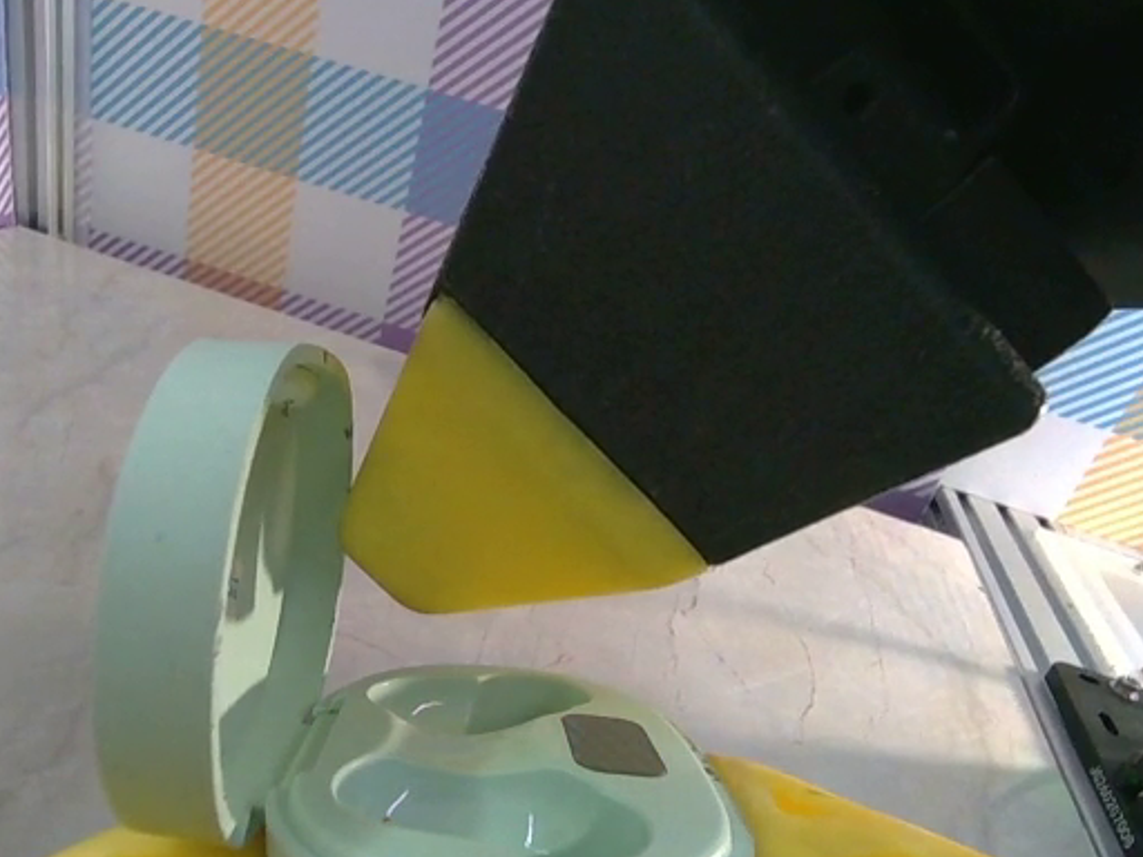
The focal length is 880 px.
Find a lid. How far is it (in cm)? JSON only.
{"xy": [224, 565], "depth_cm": 5.3}
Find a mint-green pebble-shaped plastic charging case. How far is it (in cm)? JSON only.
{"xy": [610, 855], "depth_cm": 6.3}
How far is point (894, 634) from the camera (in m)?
0.451
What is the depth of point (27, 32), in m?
0.634
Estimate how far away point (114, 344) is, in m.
0.521
